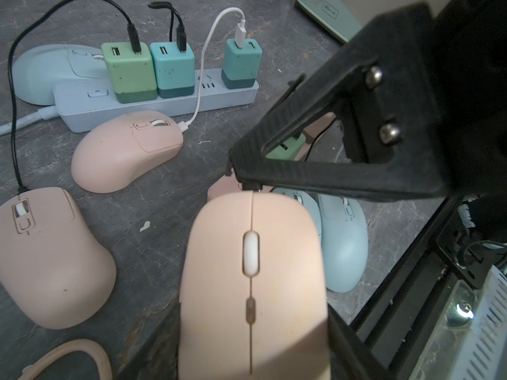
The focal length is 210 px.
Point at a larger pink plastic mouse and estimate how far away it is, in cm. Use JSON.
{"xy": [44, 256], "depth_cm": 14.8}
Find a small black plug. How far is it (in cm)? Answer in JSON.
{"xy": [253, 187], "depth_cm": 10.1}
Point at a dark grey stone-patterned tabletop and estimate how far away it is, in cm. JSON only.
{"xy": [152, 205], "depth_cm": 21.7}
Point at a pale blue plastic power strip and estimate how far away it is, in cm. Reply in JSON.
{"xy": [160, 102], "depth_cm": 24.3}
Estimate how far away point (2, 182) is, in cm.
19.3
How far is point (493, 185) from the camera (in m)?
0.061
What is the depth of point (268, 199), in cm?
9.1
